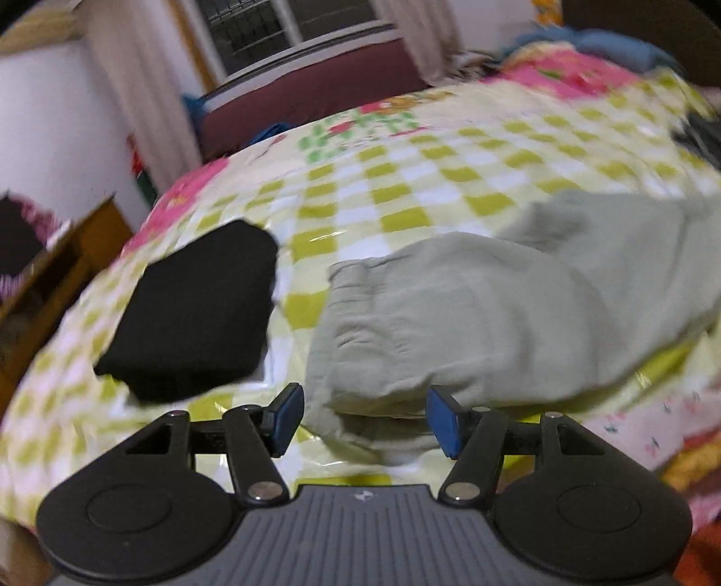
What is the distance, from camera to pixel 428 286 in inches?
9.40

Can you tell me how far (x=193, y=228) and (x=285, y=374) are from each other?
463mm

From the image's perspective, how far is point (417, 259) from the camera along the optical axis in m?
0.280

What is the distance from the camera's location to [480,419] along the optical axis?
0.315 ft

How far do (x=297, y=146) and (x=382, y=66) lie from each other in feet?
4.610

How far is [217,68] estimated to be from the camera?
1.893 metres

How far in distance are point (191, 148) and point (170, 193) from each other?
44.75 inches

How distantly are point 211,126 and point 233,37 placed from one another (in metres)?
0.817

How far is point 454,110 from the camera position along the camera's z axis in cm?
76.7

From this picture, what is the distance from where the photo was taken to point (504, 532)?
0.151 ft

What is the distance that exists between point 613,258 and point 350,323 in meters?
0.226

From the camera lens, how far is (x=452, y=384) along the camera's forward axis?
17.0cm

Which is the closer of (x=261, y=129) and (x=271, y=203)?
(x=271, y=203)

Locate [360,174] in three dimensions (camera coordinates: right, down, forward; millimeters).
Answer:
(-5, -246, 565)

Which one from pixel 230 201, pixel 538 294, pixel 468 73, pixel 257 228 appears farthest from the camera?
pixel 468 73

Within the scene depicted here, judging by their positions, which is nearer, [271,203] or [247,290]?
[247,290]

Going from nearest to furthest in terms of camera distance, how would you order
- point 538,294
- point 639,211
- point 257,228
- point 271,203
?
point 538,294 → point 639,211 → point 257,228 → point 271,203

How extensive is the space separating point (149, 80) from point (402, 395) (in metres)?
2.683

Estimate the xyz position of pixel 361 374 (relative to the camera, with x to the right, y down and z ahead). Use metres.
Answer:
(-0.001, 0.035, 0.191)

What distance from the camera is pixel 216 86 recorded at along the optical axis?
6.325ft

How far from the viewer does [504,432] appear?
0.277 feet

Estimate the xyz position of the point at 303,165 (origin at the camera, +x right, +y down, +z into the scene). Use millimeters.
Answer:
(-139, -340, 718)

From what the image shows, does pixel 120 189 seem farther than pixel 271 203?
Yes
